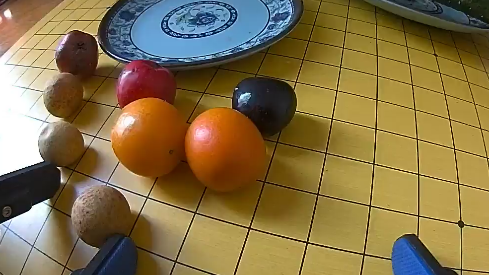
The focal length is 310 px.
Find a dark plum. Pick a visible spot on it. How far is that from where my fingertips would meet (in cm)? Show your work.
Where the fingertips would meet: pixel (268, 232), depth: about 12.9 cm
Dark plum: pixel (265, 104), depth: about 12.8 cm
Ahead = object depth - fingertip depth = 12.8 - 12.9 = -0.1 cm
Right of the fingertips: about -0.1 cm
Down from the fingertips: about -5.5 cm
Distance = sqrt(ahead^2 + right^2 + down^2) = sqrt((-0.1)^2 + (-0.1)^2 + (-5.5)^2) = 5.5 cm
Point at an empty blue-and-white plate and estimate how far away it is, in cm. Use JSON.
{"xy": [200, 17], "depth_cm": 20.6}
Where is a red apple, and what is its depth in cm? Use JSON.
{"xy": [146, 82], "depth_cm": 13.6}
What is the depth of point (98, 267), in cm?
7.7
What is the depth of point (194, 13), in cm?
21.1
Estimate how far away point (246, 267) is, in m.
0.11
